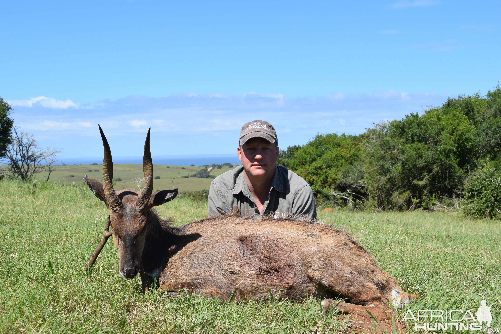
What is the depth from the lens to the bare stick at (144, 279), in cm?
403.5
